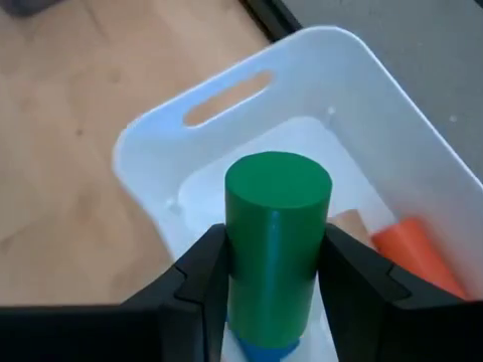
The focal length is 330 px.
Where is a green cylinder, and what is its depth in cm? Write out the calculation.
Pixel: (278, 184)
Edges: (231, 249), (318, 249)
Size in pixels = 318 - 231 = 87 px
Physical size ≈ 2.3 cm
Distance from the camera = focal length · physical size / size in pixels = 330 · 2.3 / 87 = 8.7 cm
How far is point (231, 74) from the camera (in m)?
0.16
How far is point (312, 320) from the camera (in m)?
0.20
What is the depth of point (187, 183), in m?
0.23
